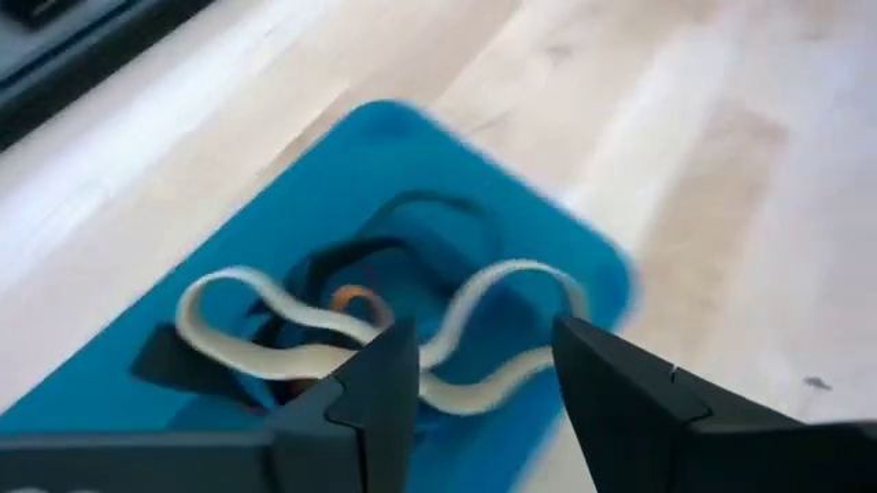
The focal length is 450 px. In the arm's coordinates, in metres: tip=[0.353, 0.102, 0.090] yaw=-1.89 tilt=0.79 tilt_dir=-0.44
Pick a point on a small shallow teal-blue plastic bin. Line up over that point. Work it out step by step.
Small shallow teal-blue plastic bin: at (385, 155)
Going straight down, the gripper lands at: (441, 385)
Gap right in the image: about -0.029 m
Gap up in the image: about 0.093 m
Image right, in the arm's axes = (cos(yaw), sin(yaw)) = (cos(-1.89), sin(-1.89)) = (-0.314, -0.949)
Image up, in the arm's axes = (-sin(yaw), cos(yaw)) = (0.949, -0.314)
Move = gap right * image right + gap up * image up = -0.029 * (-0.314, -0.949) + 0.093 * (0.949, -0.314) = (0.097, -0.002) m
Goal = tip + move = (0.353, 0.102) + (0.097, -0.002) = (0.450, 0.100) m
Length of the move = sqrt(0.097^2 + (-0.002)^2) = 0.097 m
Lined up already (within 0.02 m)? 0.097 >= 0.02, so no
